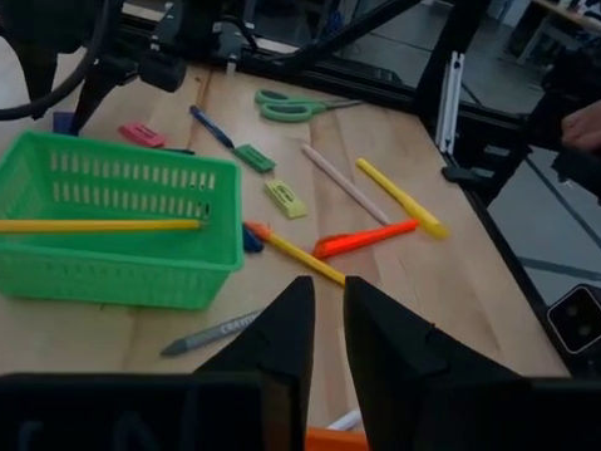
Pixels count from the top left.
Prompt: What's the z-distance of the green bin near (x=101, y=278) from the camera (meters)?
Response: 0.229m

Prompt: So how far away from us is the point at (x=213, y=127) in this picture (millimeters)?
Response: 446mm

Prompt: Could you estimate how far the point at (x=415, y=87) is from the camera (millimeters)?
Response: 702mm

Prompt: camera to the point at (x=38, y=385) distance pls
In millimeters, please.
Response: 34mm

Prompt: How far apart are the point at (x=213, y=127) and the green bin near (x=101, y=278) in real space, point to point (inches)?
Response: 10.1in

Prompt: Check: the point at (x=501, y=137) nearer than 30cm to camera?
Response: no

